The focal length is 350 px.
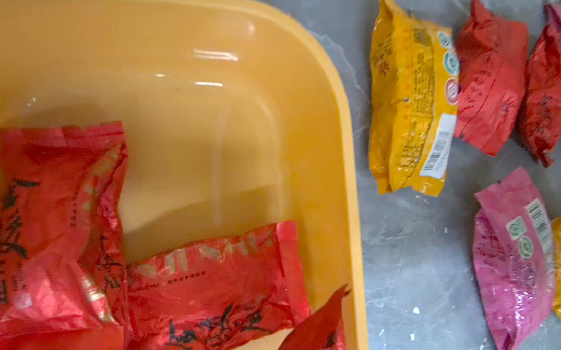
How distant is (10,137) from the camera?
154 mm

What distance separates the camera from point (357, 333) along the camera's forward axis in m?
0.155

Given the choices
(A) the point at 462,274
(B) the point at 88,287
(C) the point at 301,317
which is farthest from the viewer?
(A) the point at 462,274

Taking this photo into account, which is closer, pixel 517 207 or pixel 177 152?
pixel 177 152

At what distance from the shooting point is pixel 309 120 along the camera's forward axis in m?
0.183

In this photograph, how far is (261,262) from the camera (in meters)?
0.179

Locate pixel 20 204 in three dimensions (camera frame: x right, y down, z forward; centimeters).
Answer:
(-10.4, 1.2, 14.3)

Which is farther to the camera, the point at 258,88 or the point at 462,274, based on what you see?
the point at 462,274

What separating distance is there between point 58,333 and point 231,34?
0.468 feet

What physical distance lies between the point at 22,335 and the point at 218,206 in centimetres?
10.1

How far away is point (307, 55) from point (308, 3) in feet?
0.295

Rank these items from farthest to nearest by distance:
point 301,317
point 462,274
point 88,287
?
point 462,274
point 301,317
point 88,287

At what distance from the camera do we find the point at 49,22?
140 millimetres

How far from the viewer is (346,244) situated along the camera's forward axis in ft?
0.523

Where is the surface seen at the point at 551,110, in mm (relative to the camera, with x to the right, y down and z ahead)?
(199, -44, 252)

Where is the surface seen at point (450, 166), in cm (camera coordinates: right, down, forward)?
(13.0, -0.6, 26.3)

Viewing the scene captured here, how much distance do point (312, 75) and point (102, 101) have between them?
4.24 inches

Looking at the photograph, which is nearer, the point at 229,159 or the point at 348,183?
the point at 348,183

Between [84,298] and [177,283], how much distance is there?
39mm

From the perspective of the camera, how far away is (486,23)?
25.2cm

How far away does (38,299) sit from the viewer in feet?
0.453

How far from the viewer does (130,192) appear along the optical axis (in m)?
0.186

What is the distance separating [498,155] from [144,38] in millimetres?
270
